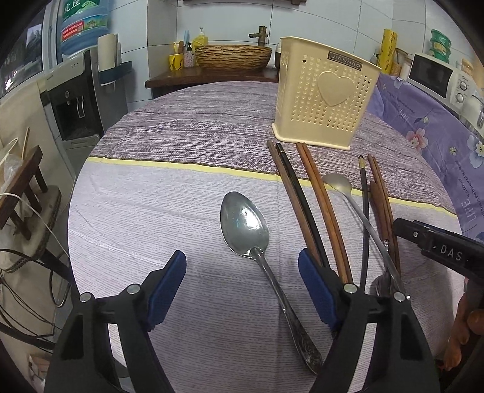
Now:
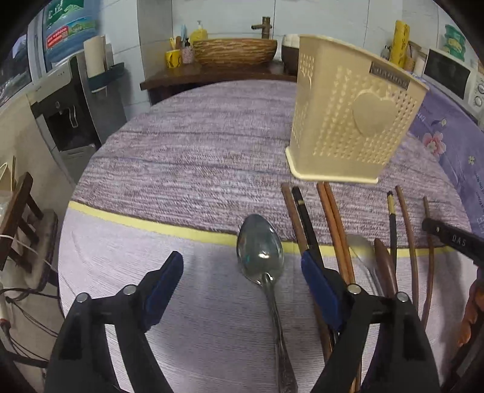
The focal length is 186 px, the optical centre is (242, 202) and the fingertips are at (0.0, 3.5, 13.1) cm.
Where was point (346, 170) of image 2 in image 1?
[320, 137]
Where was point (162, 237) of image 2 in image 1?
[173, 170]
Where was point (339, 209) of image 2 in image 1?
[314, 160]
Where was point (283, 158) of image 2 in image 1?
[269, 129]
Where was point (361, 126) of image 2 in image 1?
[326, 98]
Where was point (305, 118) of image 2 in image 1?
[284, 93]
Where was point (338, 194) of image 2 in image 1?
[313, 152]
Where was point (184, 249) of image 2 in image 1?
[191, 176]
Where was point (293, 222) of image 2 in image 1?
[276, 163]
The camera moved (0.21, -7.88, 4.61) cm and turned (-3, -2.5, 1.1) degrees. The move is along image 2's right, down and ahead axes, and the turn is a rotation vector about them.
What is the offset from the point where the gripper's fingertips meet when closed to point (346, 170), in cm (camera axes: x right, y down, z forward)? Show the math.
In image 1: (320, 137)
Lens distortion: too large to triangulate
Estimated depth ≈ 19.7 cm
Right of the camera ≈ 12.6 cm
Down from the camera ≈ -3.9 cm
From the fingertips = (right, down, depth) − fingertips = (12.6, -3.9, 19.7) − (0.0, 3.5, 13.1) = (12.6, -7.4, 6.6) cm
Would closing now pinch that exact spot? no
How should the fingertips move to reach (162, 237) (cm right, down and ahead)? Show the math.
In image 1: (173, 170)
Lens distortion: too large to triangulate
Estimated depth ≈ 15.8 cm
Right of the camera ≈ -7.4 cm
Down from the camera ≈ 3.2 cm
From the fingertips = (right, down, depth) − fingertips = (-7.4, 3.2, 15.8) − (0.0, 3.5, 13.1) = (-7.4, -0.3, 2.7) cm
Would closing now pinch that exact spot? no
